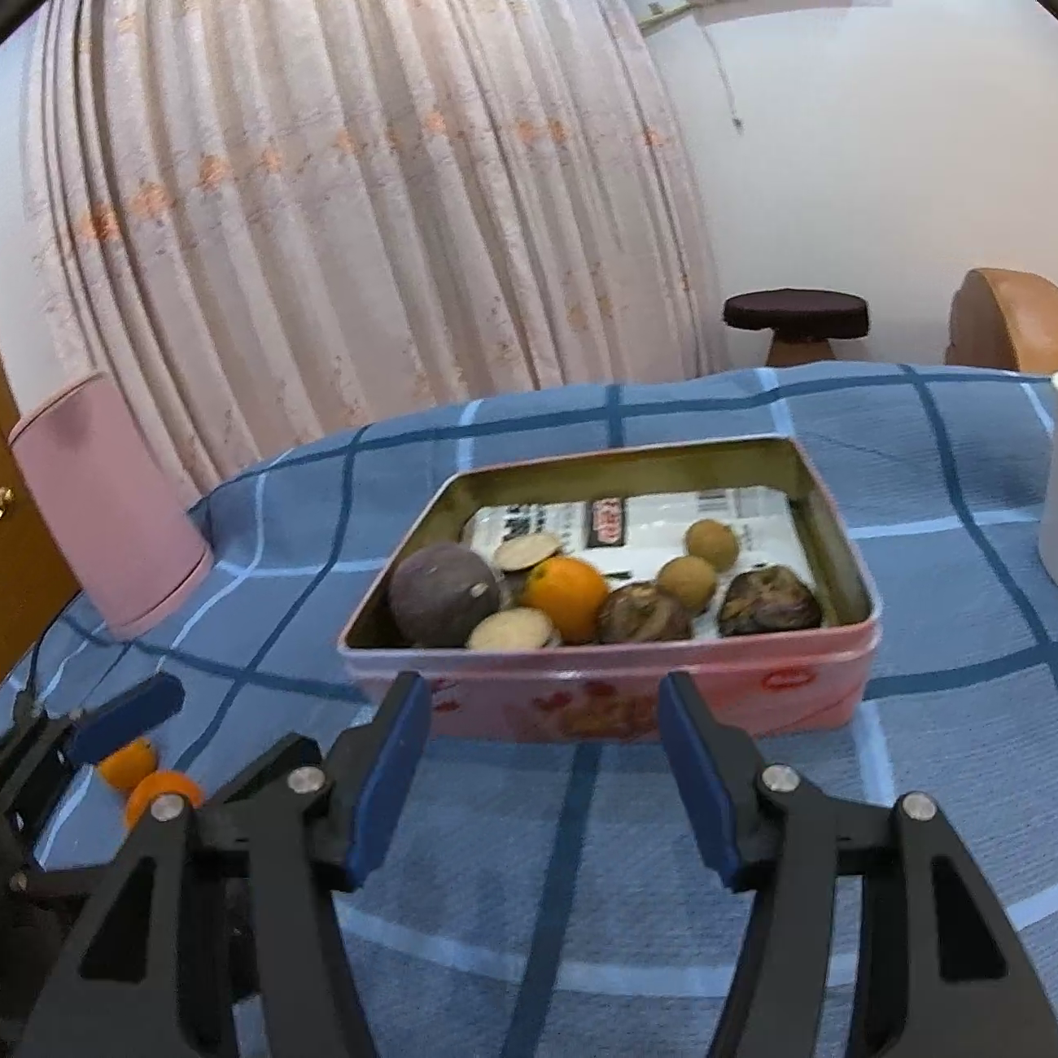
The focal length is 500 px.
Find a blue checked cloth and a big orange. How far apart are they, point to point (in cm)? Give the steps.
Blue checked cloth: at (543, 909), depth ≈ 12.8 cm
Big orange: at (565, 585), depth ≈ 20.1 cm
Offset in the image plane ≈ 9.9 cm
Depth offset = 20.1 - 12.8 = 7.3 cm
Straight-line distance = √(offset in the image plane² + depth offset²) = √(9.9² + 7.3²) = 12.3 cm
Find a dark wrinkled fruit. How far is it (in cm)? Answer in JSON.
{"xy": [764, 601], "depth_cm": 17.4}
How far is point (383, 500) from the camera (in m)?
0.35
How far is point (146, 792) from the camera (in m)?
0.15
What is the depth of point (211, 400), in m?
0.85
